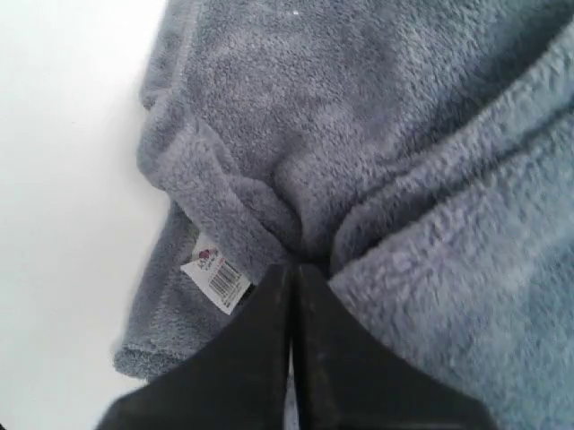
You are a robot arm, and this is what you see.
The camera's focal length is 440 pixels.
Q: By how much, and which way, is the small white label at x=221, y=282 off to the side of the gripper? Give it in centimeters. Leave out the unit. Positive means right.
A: -3.4
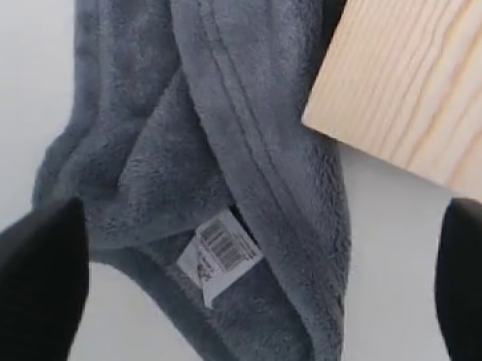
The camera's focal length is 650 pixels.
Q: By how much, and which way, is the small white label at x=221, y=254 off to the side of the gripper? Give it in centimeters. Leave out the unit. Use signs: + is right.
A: -1.5
